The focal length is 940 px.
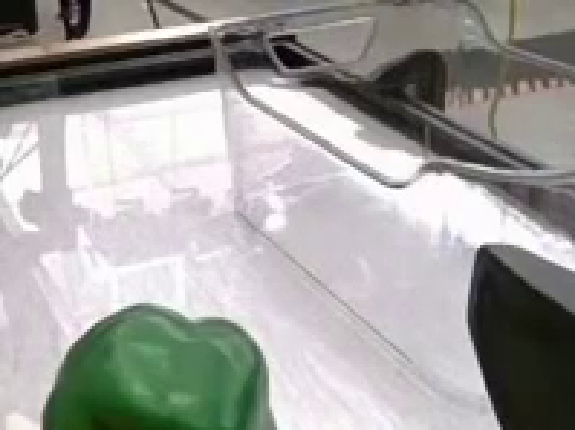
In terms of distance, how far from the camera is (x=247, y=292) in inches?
19.23

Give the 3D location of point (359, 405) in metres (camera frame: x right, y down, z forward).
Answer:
(0.027, 0.078, 0.409)

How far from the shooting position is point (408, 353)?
17.49 inches

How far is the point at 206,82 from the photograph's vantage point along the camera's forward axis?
0.784 meters

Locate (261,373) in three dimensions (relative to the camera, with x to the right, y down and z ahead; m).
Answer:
(-0.010, 0.052, 0.324)

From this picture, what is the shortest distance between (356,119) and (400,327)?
26.4 cm

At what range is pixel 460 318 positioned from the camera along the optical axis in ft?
1.513

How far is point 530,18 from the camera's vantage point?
396.5cm

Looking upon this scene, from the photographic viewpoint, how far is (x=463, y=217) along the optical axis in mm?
471

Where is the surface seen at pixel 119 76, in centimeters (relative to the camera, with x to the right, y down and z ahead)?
(-14.0, -11.5, 76.6)

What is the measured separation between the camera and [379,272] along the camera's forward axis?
0.505 meters

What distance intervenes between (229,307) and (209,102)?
29.9cm

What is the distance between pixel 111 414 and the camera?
0.291 metres

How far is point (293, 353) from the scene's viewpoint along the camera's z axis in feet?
1.452

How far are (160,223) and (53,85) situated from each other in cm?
24.5
